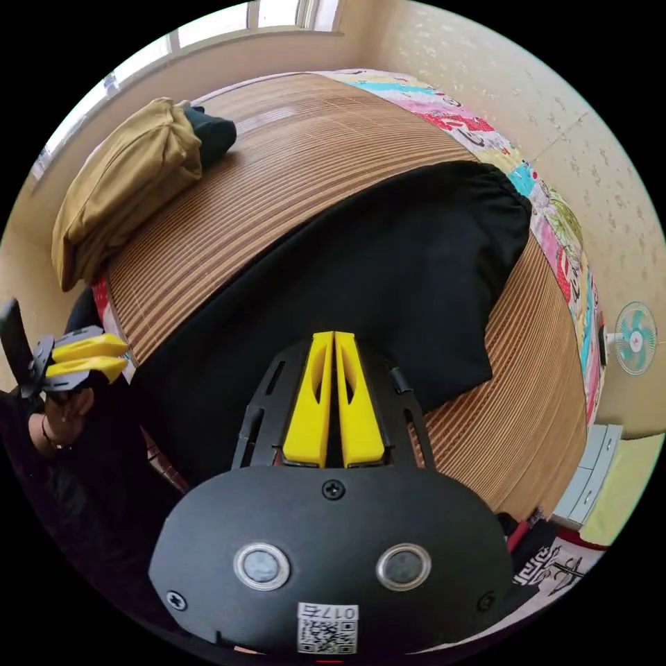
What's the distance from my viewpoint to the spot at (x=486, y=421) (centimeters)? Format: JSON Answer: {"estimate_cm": 23.7}
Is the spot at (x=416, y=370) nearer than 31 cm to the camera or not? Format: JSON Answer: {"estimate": true}
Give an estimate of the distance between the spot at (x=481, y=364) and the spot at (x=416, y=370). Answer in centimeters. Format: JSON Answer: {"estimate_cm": 9.6}
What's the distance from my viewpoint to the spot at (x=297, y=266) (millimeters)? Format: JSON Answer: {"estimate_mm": 188}
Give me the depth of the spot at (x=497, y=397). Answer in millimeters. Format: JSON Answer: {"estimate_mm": 244}
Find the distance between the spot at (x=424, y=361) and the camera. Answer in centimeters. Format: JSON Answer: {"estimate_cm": 19.0}
